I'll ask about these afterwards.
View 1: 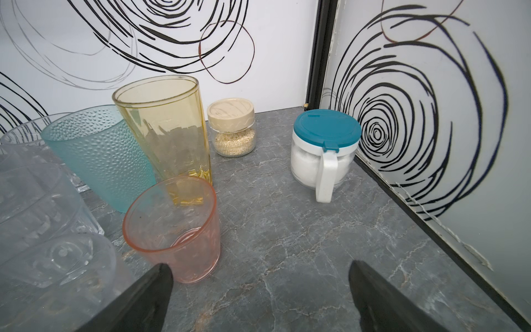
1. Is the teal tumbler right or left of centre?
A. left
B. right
A
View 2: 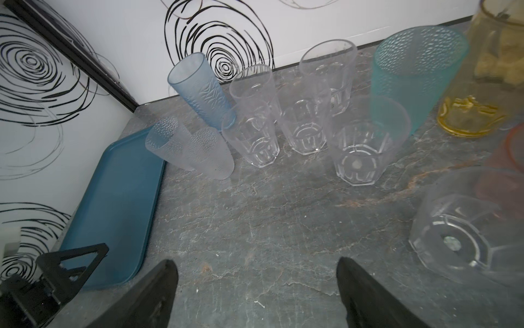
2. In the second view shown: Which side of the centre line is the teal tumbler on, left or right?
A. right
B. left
A
